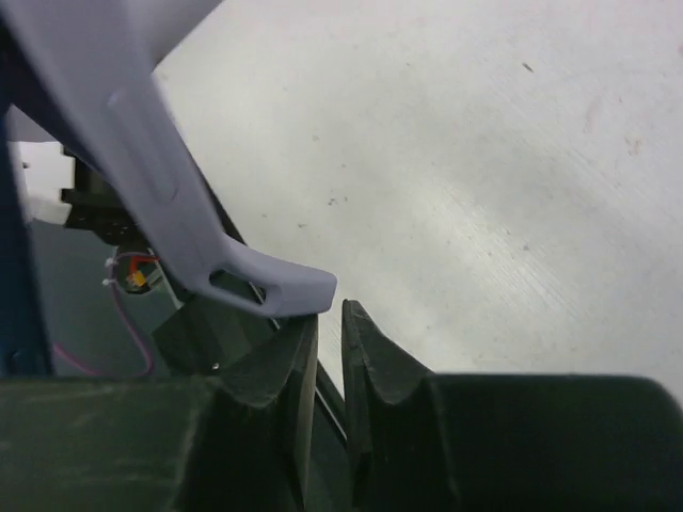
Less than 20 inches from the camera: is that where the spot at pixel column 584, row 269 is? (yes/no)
Yes.
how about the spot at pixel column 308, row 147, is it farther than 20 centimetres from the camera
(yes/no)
Yes.
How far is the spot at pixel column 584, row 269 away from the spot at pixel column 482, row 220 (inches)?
About 3.7 inches.
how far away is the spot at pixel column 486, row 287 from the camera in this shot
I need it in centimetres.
About 38.0 centimetres.
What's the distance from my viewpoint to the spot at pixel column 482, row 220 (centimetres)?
About 39.4 centimetres.
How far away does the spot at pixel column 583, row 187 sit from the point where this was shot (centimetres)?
About 36.9 centimetres.
